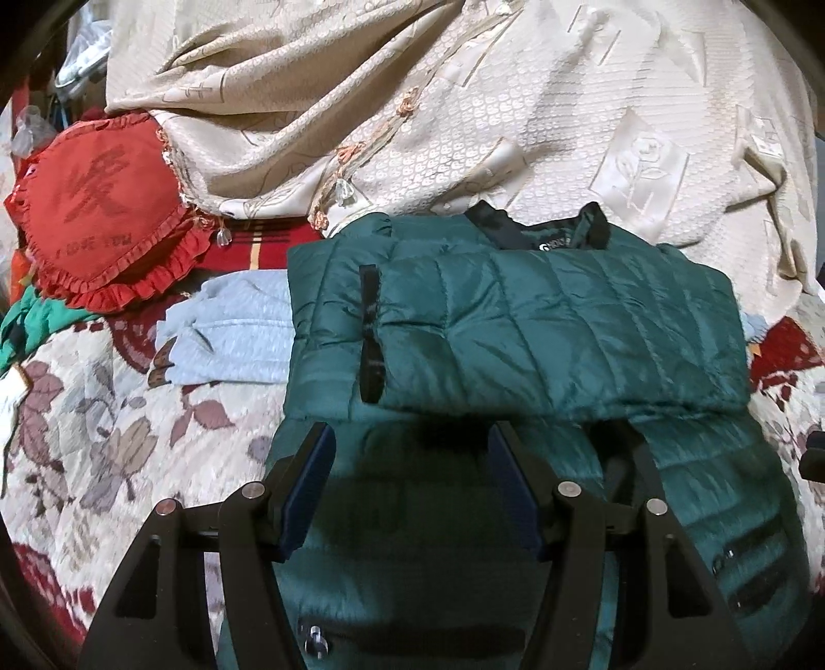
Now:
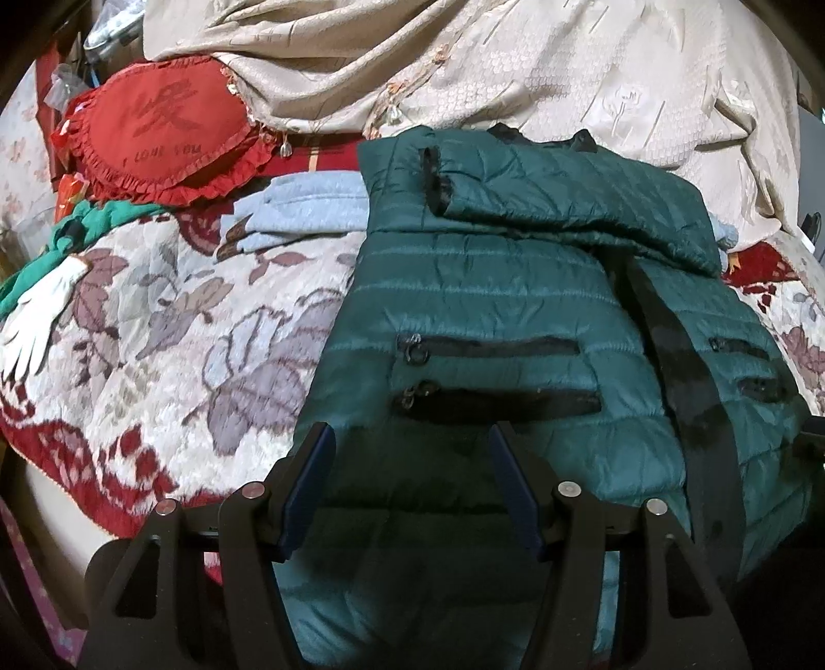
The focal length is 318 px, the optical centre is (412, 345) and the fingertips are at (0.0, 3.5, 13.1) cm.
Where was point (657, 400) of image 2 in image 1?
out of view
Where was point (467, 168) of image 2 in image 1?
[421, 314]
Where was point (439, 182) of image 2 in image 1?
[370, 354]
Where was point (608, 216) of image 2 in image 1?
[622, 395]
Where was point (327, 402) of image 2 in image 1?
out of view
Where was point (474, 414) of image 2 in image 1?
out of view
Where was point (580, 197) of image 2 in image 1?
[587, 367]
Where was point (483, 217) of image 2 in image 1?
[432, 416]
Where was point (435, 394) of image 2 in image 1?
out of view
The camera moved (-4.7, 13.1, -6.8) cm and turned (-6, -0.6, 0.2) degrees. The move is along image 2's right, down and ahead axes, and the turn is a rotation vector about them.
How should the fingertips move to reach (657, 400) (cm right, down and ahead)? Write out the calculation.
Same point in image 1: out of view, so can't triangulate
Estimated depth ≈ 13.9 cm
Right of the camera ≈ 13.9 cm
Down from the camera ≈ 3.1 cm
From the fingertips = (right, down, depth) - fingertips = (13.9, 3.1, 13.9) - (0.0, 3.5, 13.1) = (13.9, -0.4, 0.8) cm
Between the fingers? no
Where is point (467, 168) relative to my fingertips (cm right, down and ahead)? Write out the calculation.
Same point in image 1: (421, 314)
Lens distortion: too large to triangulate
Estimated depth ≈ 27.3 cm
Right of the camera ≈ 5.4 cm
Down from the camera ≈ -17.3 cm
From the fingertips = (right, down, depth) - fingertips = (5.4, -17.3, 27.3) - (0.0, 3.5, 13.1) = (5.4, -20.8, 14.2) cm
Between the fingers? no
